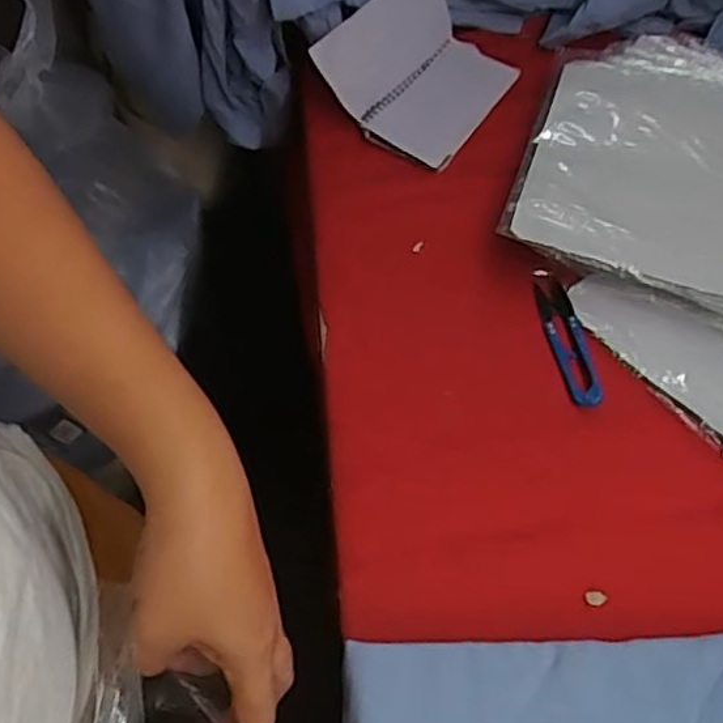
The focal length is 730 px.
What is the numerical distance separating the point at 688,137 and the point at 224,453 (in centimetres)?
47.0

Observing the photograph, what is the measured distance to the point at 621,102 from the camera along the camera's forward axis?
62.7 cm

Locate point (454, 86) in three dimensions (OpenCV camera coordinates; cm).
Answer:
(8.4, -25.2, 67.0)

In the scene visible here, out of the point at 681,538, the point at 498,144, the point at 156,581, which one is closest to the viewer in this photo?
the point at 156,581

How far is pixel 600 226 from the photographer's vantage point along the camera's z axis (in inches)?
21.89

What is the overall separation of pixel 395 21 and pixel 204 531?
0.51 m

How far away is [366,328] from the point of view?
0.55 m

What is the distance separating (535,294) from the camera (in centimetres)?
57.2

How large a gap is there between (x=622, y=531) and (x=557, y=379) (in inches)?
4.32

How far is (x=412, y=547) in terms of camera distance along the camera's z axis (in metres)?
0.49

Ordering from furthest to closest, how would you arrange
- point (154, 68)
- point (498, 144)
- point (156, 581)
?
point (154, 68)
point (498, 144)
point (156, 581)

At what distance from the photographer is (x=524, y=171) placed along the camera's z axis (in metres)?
0.60

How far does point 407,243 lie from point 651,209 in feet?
0.60

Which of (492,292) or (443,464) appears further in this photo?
(492,292)

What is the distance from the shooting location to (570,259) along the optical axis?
557 millimetres

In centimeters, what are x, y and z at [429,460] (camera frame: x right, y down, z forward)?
(4.6, 6.8, 51.9)

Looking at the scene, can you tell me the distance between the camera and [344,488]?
506 mm

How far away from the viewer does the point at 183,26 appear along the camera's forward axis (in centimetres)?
65.8

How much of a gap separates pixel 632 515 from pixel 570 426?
6.8cm

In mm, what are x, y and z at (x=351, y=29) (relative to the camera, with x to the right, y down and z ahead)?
(-10, -294, 637)

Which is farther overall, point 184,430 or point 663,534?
point 663,534

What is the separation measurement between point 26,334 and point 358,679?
0.843 feet

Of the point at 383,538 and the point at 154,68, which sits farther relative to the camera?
the point at 154,68
